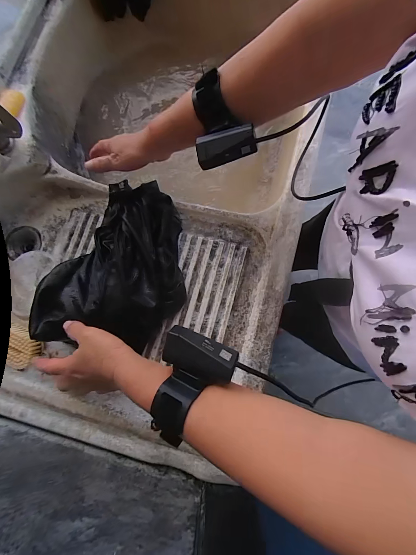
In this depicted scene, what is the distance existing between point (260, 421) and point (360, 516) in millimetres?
80

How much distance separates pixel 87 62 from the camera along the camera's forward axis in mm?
608

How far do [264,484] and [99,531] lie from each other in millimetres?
165

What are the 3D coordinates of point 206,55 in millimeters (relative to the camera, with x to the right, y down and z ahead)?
(-4, -517, 621)

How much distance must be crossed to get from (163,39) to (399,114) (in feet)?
2.20

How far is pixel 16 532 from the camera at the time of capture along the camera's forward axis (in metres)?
0.21

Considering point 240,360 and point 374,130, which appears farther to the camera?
point 240,360

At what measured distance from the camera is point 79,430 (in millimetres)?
355

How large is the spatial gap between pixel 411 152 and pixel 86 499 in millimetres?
408

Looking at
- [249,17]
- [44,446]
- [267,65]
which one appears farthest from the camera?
[249,17]

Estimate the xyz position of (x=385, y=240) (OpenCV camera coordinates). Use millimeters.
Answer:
(125, -26, 188)

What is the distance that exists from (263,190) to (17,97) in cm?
48.4

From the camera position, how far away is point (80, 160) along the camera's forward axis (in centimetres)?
61.7

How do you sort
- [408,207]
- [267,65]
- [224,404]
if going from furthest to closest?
1. [267,65]
2. [224,404]
3. [408,207]

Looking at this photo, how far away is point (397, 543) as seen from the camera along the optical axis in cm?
14.3

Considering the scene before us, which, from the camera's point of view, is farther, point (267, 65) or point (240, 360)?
point (240, 360)

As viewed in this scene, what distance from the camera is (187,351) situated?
0.25m

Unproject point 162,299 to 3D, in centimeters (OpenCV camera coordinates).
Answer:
(-6.9, 3.4, 40.1)

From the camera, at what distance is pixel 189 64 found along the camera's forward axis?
25.28 inches

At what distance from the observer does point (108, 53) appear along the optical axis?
0.62 meters

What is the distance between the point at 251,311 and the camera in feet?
1.34

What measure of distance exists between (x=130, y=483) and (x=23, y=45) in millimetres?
731

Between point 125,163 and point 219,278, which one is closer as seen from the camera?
point 125,163
